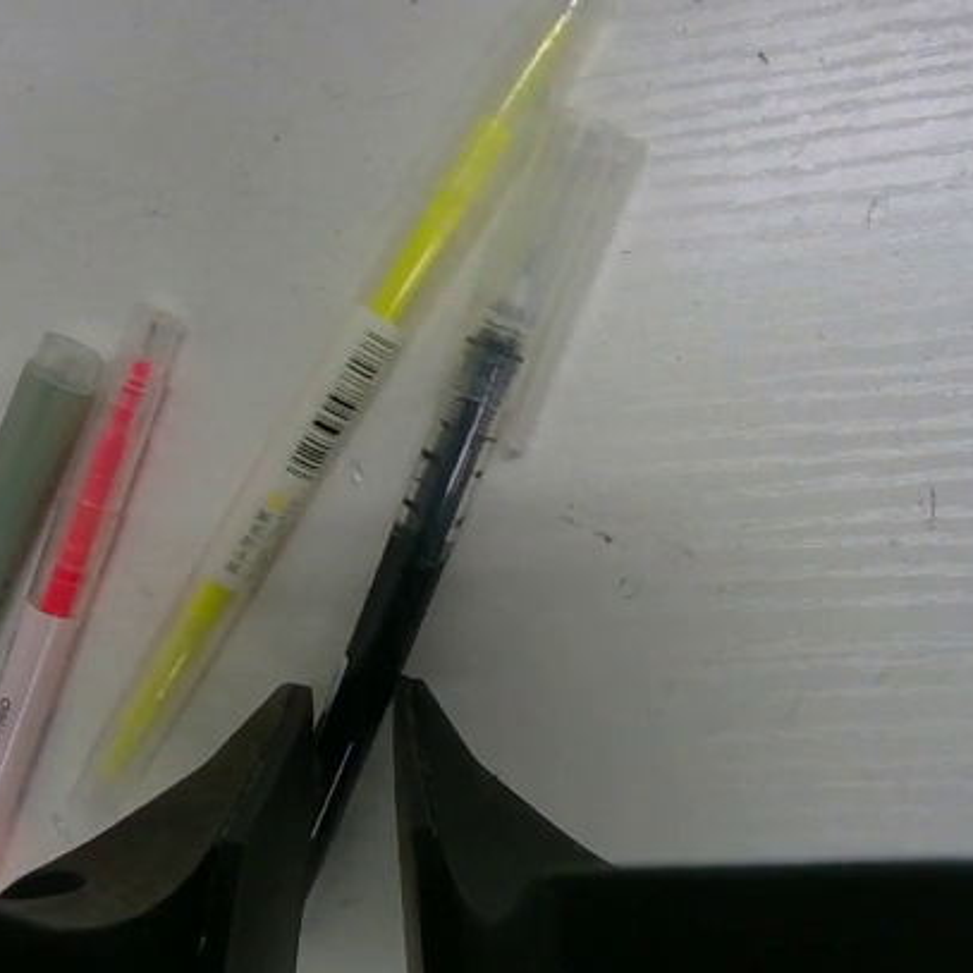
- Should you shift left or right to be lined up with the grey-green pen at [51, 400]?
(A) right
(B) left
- B
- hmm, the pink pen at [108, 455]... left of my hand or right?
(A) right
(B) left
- B
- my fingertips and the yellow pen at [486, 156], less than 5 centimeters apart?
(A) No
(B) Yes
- A
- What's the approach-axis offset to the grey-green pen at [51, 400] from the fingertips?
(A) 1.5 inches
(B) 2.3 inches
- A
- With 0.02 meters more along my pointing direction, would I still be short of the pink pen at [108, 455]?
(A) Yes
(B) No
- A
